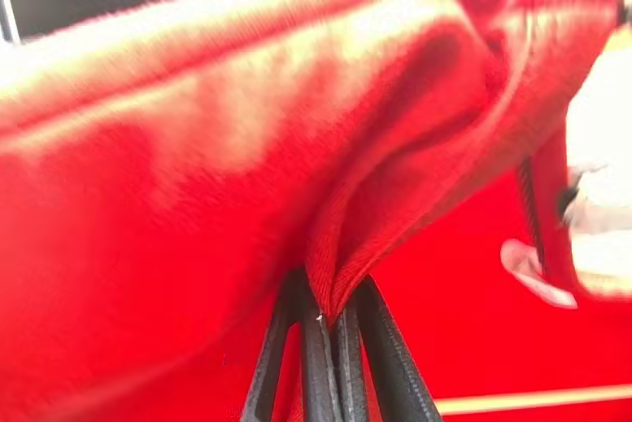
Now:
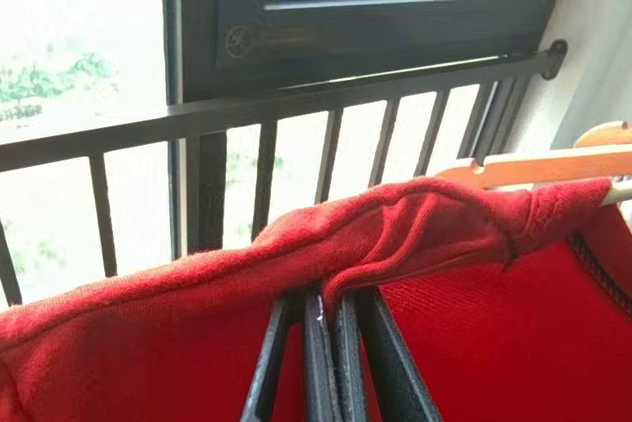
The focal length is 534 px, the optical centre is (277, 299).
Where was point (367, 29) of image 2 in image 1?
out of view
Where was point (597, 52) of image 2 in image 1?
out of view
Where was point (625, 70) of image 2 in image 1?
out of view
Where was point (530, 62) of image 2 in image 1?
out of view
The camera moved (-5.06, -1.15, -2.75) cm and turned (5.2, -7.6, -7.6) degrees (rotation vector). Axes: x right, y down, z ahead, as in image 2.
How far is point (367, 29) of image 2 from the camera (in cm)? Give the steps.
In image 1: out of view, so can't triangulate
Depth ~ 79.7 cm
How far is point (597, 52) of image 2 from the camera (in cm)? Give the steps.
In image 1: out of view, so can't triangulate
Depth ~ 103.8 cm
